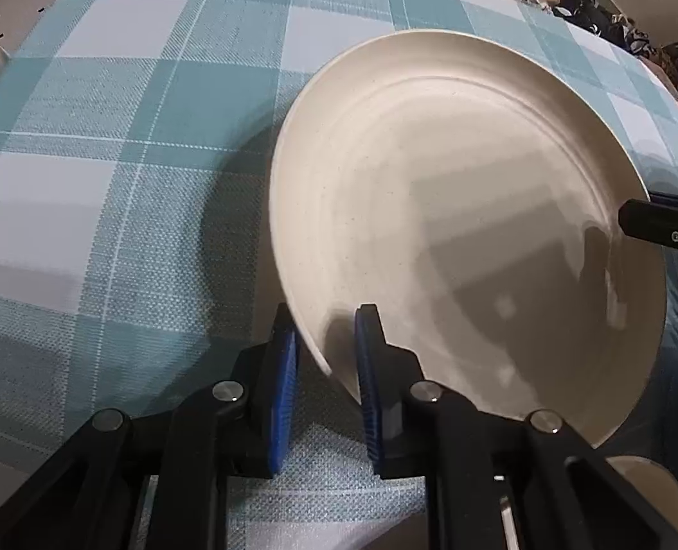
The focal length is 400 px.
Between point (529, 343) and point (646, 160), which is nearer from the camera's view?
point (529, 343)

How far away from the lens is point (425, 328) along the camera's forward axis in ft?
0.542

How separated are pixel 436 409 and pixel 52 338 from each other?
0.548 feet

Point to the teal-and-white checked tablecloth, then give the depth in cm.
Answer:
(93,144), 18.2 cm

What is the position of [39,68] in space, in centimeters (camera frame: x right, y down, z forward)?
(-21.3, -13.6, 18.9)

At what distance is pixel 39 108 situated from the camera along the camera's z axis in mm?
180

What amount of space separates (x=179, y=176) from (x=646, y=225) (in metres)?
0.255

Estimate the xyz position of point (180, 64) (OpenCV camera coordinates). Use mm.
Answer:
(-103, -133, 213)

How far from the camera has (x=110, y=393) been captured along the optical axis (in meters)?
0.147

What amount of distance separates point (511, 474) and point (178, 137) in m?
0.213

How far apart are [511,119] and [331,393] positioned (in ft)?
0.595

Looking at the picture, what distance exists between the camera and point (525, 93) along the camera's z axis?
0.202m

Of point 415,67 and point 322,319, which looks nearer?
point 322,319

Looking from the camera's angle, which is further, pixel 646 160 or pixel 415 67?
pixel 646 160

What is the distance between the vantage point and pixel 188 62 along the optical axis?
0.706 feet

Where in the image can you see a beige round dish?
(652, 477)

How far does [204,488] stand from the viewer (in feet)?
0.182

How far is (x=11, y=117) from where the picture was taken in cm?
17.3

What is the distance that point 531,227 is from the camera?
0.193m
